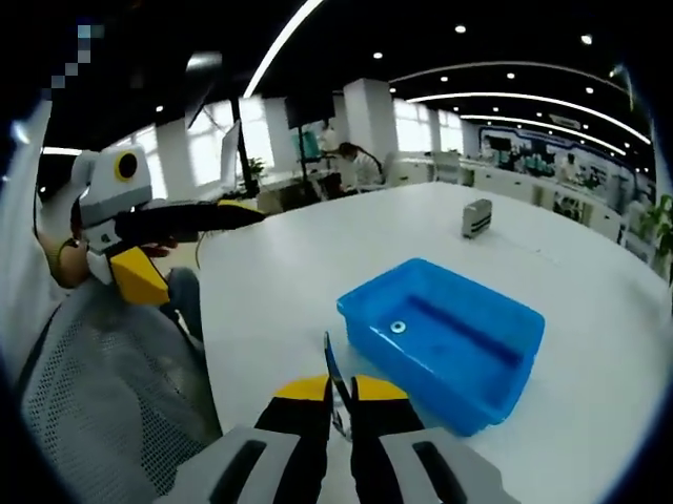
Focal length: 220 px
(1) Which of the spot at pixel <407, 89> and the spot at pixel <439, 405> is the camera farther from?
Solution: spot at pixel <407, 89>
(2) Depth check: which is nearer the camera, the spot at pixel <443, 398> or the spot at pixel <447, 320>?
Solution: spot at pixel <443, 398>
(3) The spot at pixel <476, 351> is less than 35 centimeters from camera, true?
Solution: yes
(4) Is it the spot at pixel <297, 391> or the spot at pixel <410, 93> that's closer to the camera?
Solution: spot at pixel <297, 391>
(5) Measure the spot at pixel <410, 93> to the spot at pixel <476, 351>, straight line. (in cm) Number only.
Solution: 583.8
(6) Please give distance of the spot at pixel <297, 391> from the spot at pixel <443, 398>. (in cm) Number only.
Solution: 10.6
